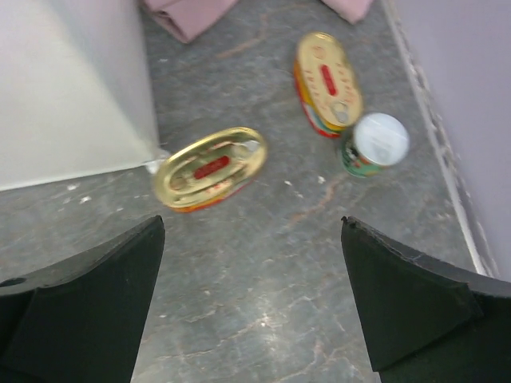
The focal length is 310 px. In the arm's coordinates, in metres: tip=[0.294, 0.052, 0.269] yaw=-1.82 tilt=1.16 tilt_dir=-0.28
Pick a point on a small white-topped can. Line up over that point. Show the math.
Small white-topped can: at (377, 144)
Spot straight below the gripper: (238, 259)
Offset right in the image: about 0.167 m
Offset up in the image: about 0.134 m
Image right, in the arm's axes = (cos(yaw), sin(yaw)) = (cos(-1.82), sin(-1.82)) = (-0.247, -0.969)
Image up, in the arm's axes = (-sin(yaw), cos(yaw)) = (0.969, -0.247)
Move = offset right * image right + offset up * image up = 0.167 * (-0.247, -0.969) + 0.134 * (0.969, -0.247) = (0.089, -0.195) m
Target = tip + move = (0.294, 0.052) + (0.089, -0.195) = (0.383, -0.143) m
Distance to move = sqrt(0.089^2 + (-0.195)^2) = 0.214 m
Lined up before moving (within 0.02 m)? 0.214 >= 0.02, so no
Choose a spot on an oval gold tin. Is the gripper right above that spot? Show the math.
Oval gold tin: at (206, 171)
Spot straight below the gripper: (238, 259)
Offset right in the image: about -0.041 m
Offset up in the image: about 0.103 m
Image right, in the arm's axes = (cos(yaw), sin(yaw)) = (cos(-1.82), sin(-1.82)) = (-0.247, -0.969)
Image up, in the arm's axes = (-sin(yaw), cos(yaw)) = (0.969, -0.247)
Move = offset right * image right + offset up * image up = -0.041 * (-0.247, -0.969) + 0.103 * (0.969, -0.247) = (0.110, 0.014) m
Target = tip + move = (0.294, 0.052) + (0.110, 0.014) = (0.404, 0.066) m
Distance to move = sqrt(0.110^2 + 0.014^2) = 0.111 m
Lined up (within 0.02 m)? 0.111 >= 0.02, so no
